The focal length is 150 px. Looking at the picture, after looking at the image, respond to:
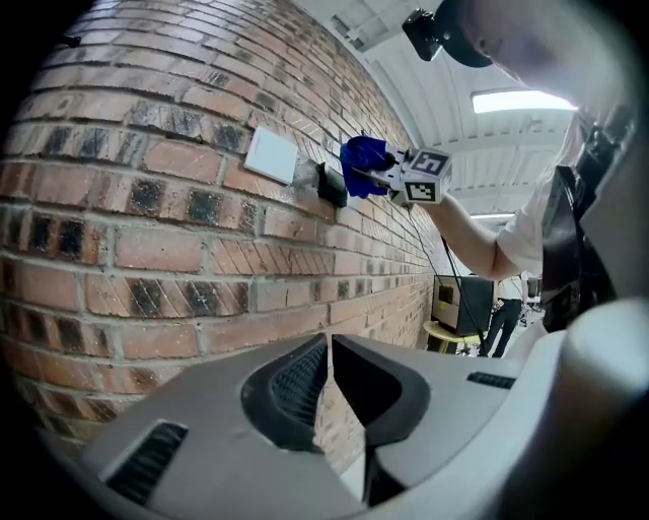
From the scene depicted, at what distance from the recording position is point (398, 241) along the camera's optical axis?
0.689m

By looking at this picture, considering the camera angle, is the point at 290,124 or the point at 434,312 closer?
the point at 290,124

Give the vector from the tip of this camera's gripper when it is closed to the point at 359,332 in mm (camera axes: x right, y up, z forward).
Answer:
(96, -183, 341)

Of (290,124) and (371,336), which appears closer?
(290,124)

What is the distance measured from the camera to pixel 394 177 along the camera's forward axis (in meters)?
0.264

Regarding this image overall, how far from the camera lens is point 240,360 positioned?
2.62 inches

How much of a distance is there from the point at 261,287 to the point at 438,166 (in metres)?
0.351

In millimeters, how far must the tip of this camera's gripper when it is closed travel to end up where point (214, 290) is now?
178

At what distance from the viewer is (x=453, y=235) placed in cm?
28.8

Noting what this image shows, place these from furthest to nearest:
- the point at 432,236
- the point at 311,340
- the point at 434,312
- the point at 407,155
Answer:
the point at 432,236, the point at 434,312, the point at 407,155, the point at 311,340

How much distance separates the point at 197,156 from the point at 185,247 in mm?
128

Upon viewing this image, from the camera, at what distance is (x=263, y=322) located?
0.234 metres

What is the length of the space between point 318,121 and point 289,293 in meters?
0.418

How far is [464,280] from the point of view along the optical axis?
0.943m

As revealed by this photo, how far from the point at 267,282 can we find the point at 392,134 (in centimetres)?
105.4

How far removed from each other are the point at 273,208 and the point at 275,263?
0.093m

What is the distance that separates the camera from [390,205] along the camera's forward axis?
2.064 ft

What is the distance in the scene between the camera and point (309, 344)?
0.294 ft

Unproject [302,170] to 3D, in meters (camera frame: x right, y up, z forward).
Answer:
(-0.049, 0.180, 0.286)

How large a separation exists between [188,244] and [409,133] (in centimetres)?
178.6

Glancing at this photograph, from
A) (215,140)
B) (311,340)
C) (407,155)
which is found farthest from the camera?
(407,155)

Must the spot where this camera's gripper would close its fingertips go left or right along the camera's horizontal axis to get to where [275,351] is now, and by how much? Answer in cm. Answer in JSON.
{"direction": "left", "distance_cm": 3.8}

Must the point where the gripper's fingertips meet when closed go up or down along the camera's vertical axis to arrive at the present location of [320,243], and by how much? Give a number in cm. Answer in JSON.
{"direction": "up", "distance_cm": 8.6}

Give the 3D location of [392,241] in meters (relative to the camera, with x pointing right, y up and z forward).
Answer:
(0.291, 0.074, 0.639)

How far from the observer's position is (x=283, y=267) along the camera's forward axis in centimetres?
26.2

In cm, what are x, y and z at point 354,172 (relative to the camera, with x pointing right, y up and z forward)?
(6.0, 18.6, 30.2)

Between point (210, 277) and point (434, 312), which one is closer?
point (210, 277)
